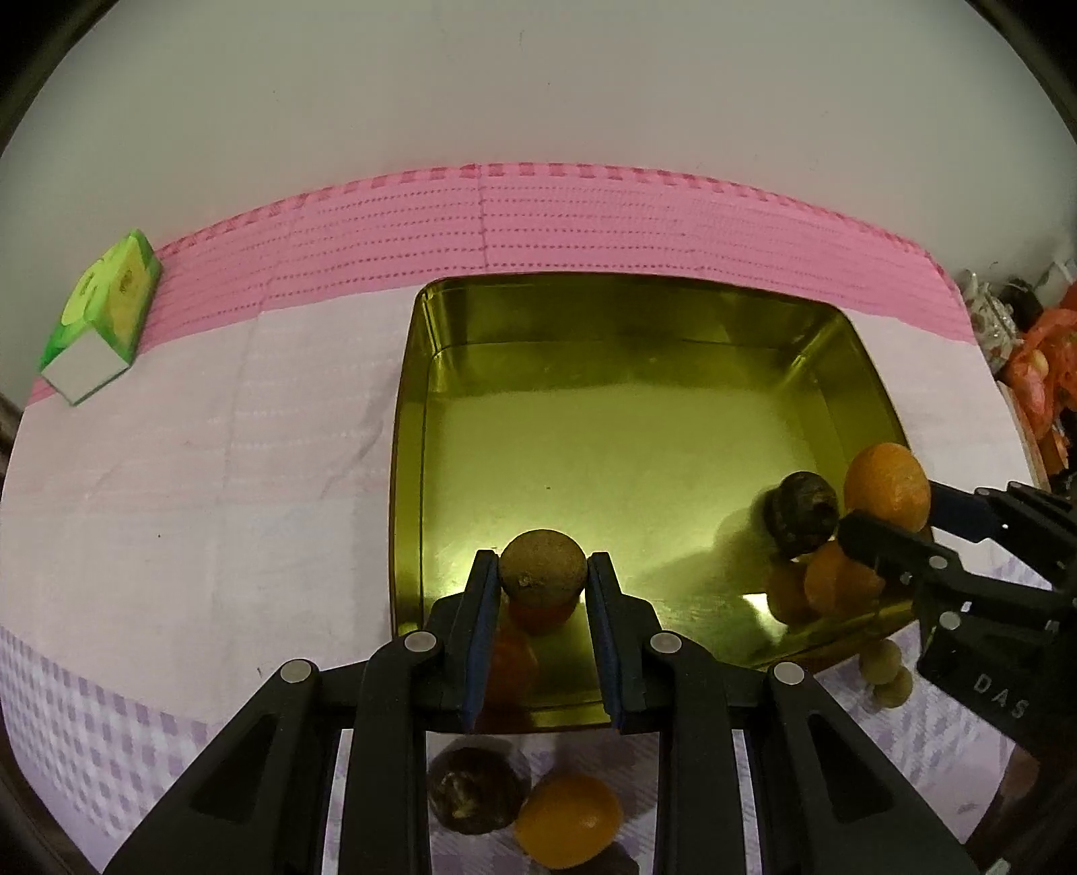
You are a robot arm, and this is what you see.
Q: Find the depth of the mandarin near (x=887, y=483). [centimetres]
A: 11.3
Q: Please report the distance between the lens and the dark fruit near (x=475, y=788). [centimetres]
A: 11.0
Q: In this picture, how far from the camera is the pink cloth near (x=539, y=223)? [centimetres]
A: 26.5
Q: I'm curious how wide the small brown round fruit near (x=542, y=566) is. [centimetres]
A: 2.4
Q: From the camera's point of view, is the small brown round fruit near (x=542, y=566) or the gold metal tray near (x=606, y=324) farther away?
A: gold metal tray
